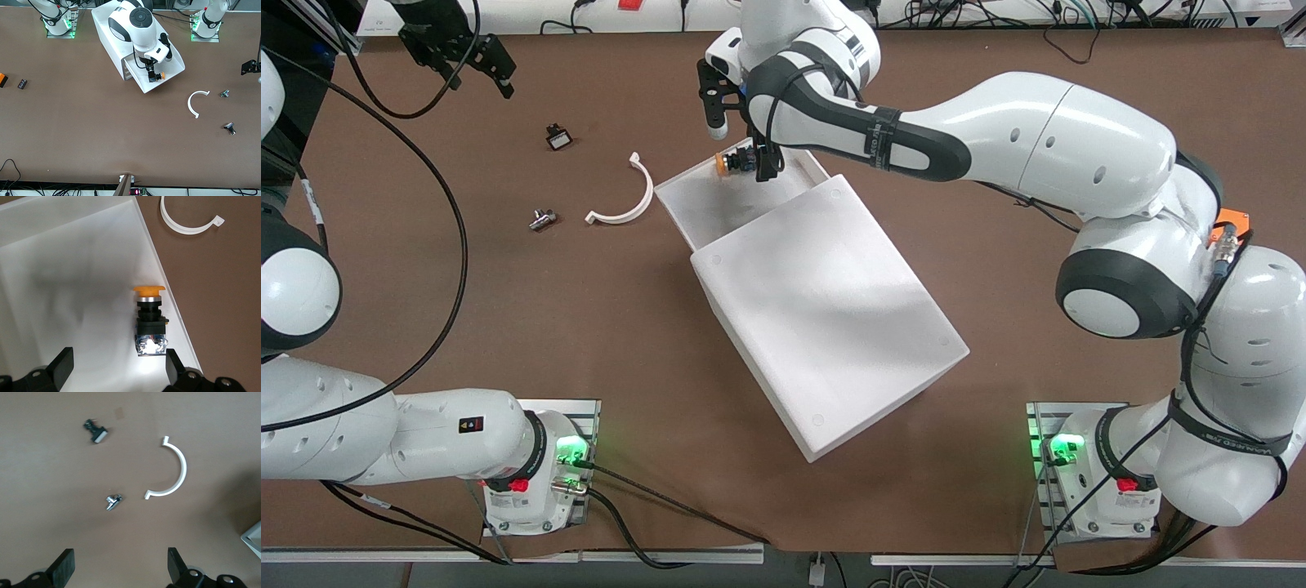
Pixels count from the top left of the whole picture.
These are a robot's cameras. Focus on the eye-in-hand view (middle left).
### Find the depth of the button at 150,323. Measure in inches. No need to be exact. Tell me briefly.
Depth: 7 in.

### how far away is the surface at 61,226 from the camera in this shot
Measure in inches. No need to be exact. Tell me briefly.
Looks like 8 in.

### I'm trying to figure out if the surface at 26,250 or the surface at 51,362 is closer to the camera. Which? Answer in a sentence.
The closer one is the surface at 51,362.

### Who's closer to the camera, the surface at 160,326 or the surface at 77,229? Tell me briefly.
The surface at 160,326, I think.

### Of the surface at 147,321 and the surface at 109,264, which sits deeper in the scene? Answer in a sentence.
I think the surface at 109,264.

